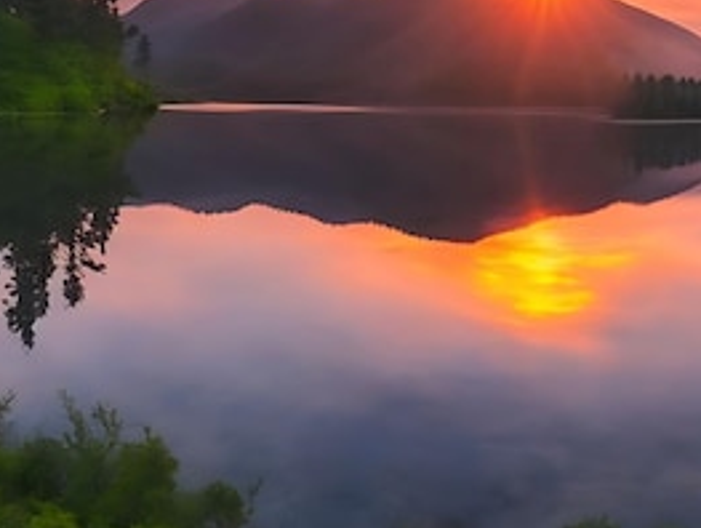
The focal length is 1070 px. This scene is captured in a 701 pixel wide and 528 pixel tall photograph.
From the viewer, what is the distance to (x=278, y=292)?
30118mm

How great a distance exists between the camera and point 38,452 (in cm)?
1482

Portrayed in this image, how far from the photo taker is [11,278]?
30.9 m

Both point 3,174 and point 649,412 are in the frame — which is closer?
point 649,412

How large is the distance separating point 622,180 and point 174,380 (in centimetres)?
4669

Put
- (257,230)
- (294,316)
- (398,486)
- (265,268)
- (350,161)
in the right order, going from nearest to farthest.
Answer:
(398,486) → (294,316) → (265,268) → (257,230) → (350,161)

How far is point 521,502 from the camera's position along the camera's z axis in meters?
15.4

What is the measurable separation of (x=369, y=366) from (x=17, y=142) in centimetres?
6496

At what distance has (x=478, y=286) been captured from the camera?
29.8 m

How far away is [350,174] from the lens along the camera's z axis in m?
64.5

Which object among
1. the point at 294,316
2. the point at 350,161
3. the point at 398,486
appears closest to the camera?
the point at 398,486

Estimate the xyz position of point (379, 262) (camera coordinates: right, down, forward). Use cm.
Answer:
(97, -8, 3388)

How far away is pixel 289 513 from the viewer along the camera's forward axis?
1544 cm

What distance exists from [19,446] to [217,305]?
41.1ft

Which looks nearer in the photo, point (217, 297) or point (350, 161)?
point (217, 297)

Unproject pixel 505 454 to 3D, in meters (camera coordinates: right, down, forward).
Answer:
(2.47, 2.97, 17.12)

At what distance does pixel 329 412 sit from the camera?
19.5m

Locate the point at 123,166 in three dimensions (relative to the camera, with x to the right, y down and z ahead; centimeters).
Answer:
(-1369, -609, 6718)

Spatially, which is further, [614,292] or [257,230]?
[257,230]

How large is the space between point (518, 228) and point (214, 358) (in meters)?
20.1

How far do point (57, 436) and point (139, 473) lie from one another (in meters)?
5.02

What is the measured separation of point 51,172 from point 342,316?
3708 centimetres

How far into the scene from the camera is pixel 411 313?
26.9 metres
